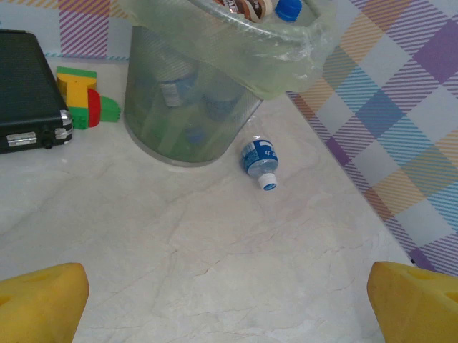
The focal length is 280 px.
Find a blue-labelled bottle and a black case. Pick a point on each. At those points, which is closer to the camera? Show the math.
Blue-labelled bottle: pixel (260, 160), depth ≈ 51.5 cm
Black case: pixel (36, 118), depth ≈ 37.3 cm
Depths: 37.3 < 51.5
Answer: black case
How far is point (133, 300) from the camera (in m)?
0.352
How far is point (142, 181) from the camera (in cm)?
45.5
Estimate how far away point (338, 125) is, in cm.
77.8
